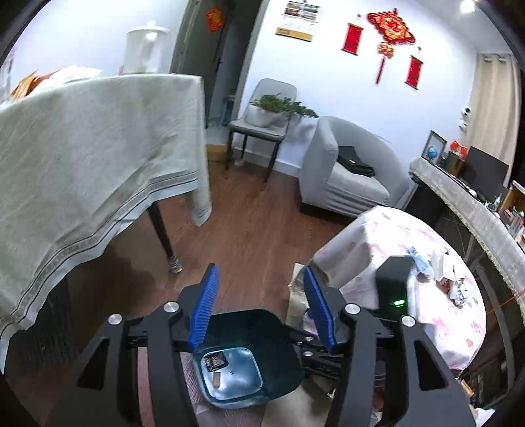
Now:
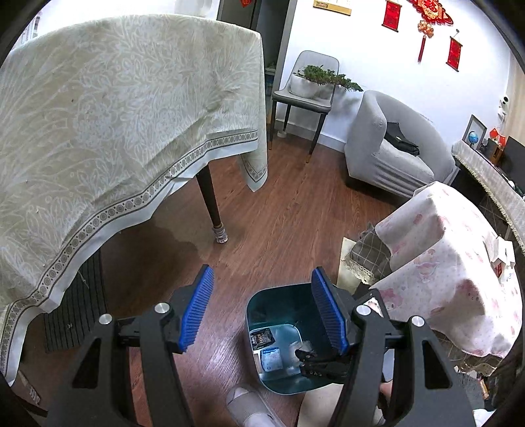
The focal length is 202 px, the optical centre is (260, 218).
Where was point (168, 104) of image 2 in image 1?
[110, 159]
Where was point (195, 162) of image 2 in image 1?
[138, 205]
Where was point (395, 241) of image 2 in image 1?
[333, 268]
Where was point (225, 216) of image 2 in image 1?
[180, 246]
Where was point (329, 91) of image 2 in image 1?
[285, 119]
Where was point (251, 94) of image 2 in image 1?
[189, 138]
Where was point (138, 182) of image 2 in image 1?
[88, 227]
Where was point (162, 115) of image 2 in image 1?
[106, 169]
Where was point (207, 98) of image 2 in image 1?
[146, 147]
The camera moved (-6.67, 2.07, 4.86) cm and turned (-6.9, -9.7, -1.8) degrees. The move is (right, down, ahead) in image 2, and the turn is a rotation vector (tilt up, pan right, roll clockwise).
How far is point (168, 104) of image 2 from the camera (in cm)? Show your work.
Match in image 1: (110, 159)
Lens distortion: too large to triangulate
Depth by eye ≈ 21.9 cm
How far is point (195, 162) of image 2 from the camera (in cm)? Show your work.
Match in image 1: (138, 205)
Lens distortion: too large to triangulate
Depth by eye ≈ 34.2 cm
